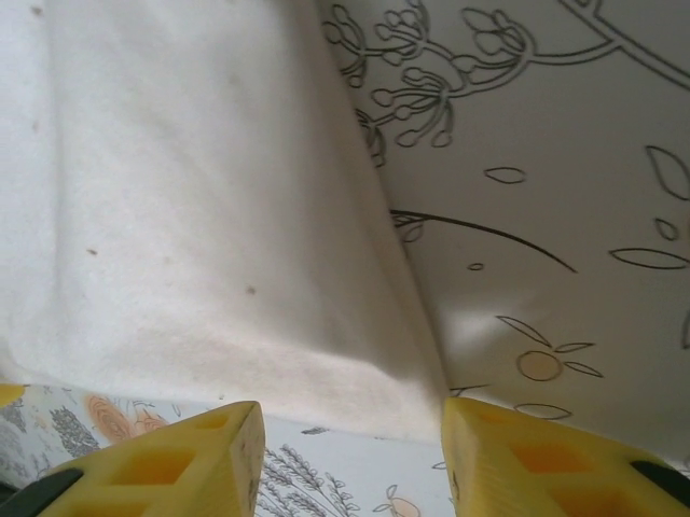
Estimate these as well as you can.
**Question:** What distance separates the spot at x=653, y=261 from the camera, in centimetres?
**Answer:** Depth: 6.9 centimetres.

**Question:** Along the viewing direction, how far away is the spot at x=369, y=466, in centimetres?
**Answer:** The depth is 12.9 centimetres.

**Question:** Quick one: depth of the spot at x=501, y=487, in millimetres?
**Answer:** I'd estimate 61 millimetres.

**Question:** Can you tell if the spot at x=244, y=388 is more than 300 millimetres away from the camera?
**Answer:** No.

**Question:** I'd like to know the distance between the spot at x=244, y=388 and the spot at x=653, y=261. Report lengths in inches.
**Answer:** I get 4.0 inches.

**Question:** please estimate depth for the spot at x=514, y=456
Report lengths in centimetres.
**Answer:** 6.6 centimetres or so.

